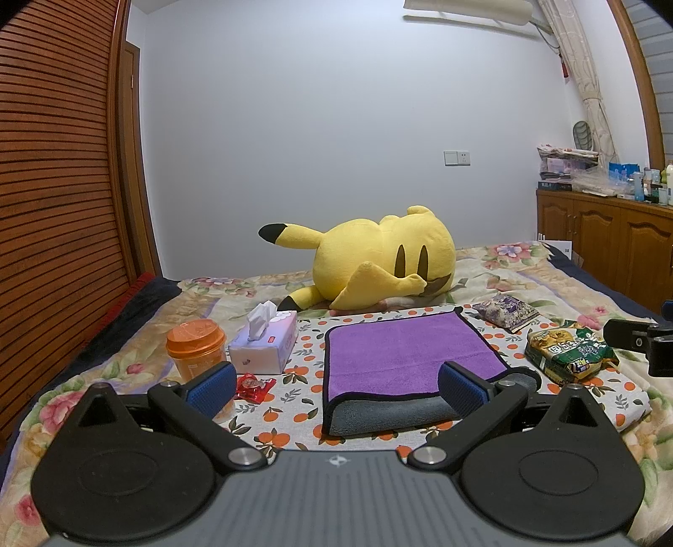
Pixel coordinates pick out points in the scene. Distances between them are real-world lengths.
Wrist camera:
Operator: Now find how far the spot at column 349, row 187 is from the spot at column 553, row 110.
Robot: Around 1.63 meters.
Operator: How far away from the viewer does the spot at column 299, row 441 sit?
Robot: Around 0.36 meters.
Operator: Estimate the distance from the camera to the spot at column 532, row 215.
Robot: Around 1.81 meters.
Operator: How far is the spot at column 474, row 253 to the spot at column 299, row 441?
Robot: Around 1.00 meters.
